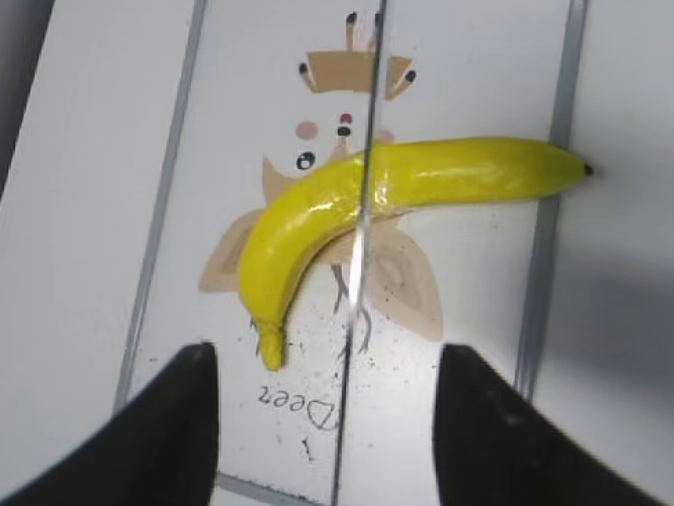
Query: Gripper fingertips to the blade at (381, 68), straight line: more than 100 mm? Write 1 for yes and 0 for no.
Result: 1
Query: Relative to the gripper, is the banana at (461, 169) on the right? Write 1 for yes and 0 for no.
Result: 1
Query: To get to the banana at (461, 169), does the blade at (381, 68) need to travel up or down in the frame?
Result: down
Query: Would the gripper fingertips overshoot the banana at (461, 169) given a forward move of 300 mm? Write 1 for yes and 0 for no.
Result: 1
